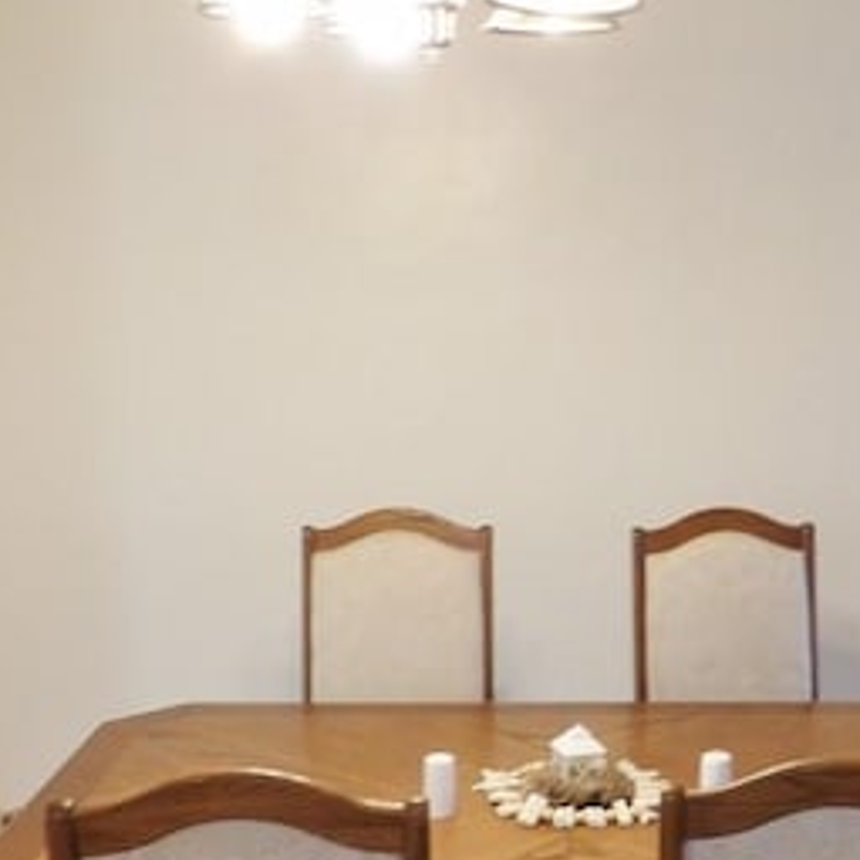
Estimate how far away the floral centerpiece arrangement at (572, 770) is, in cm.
225.2
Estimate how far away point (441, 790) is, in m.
2.24
